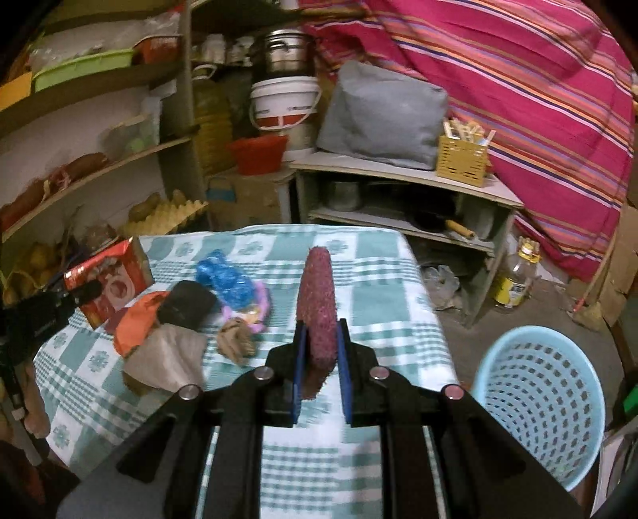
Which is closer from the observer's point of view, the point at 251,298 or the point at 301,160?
the point at 251,298

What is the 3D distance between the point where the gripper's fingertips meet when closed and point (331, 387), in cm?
14.2

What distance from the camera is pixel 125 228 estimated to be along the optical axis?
704mm

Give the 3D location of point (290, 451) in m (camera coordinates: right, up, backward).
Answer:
(-0.027, -0.174, -0.175)

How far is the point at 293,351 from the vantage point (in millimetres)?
91

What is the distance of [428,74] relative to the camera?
2.336 feet

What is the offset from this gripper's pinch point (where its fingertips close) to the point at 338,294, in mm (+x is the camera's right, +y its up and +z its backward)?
(26, -10, -225)

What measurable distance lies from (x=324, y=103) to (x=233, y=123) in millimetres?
419

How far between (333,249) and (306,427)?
1.043ft

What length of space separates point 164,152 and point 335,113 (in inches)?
27.96

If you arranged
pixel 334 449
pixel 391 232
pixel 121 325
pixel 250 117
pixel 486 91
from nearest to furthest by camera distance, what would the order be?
pixel 334 449 → pixel 121 325 → pixel 391 232 → pixel 486 91 → pixel 250 117

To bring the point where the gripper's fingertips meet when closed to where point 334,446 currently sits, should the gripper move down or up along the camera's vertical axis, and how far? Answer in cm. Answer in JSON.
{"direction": "down", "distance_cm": 13.3}

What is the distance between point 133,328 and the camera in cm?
27.3

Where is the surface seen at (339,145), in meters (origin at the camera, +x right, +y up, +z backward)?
(0.079, 0.457, -0.891)

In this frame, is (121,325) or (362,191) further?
(362,191)

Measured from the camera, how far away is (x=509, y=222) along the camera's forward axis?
589 mm

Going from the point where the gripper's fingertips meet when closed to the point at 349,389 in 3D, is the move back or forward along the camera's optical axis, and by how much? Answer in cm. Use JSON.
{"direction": "back", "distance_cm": 5.7}

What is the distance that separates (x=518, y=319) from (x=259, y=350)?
1165 millimetres

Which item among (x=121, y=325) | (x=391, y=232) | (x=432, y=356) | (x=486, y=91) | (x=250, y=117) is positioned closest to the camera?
(x=432, y=356)

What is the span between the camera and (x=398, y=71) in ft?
2.417

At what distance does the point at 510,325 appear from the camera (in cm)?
83.0

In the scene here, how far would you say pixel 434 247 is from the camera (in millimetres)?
975

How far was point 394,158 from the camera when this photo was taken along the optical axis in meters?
0.746

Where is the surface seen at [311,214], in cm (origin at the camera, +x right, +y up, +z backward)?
(-3.3, 17.8, -90.8)

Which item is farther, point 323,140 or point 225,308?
point 323,140

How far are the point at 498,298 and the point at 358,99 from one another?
992mm

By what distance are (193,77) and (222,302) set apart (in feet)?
3.134
